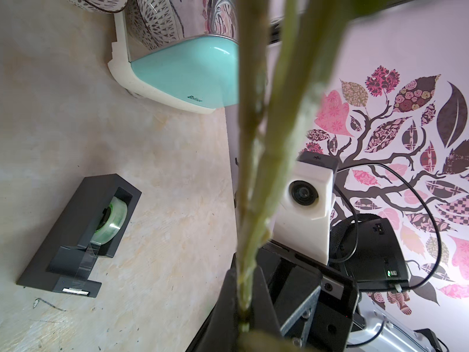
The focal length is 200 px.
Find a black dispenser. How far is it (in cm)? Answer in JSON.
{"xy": [78, 238], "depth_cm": 19.0}
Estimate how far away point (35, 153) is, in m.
0.204
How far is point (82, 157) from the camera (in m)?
0.247
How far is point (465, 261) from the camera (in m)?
0.552
